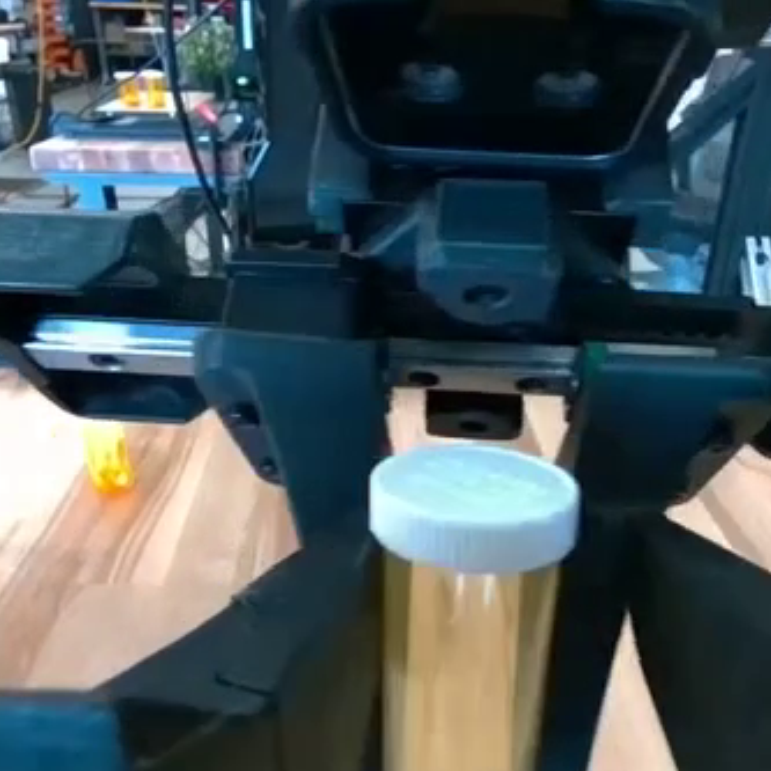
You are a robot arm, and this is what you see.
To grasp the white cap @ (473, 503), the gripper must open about 1.0 inches.
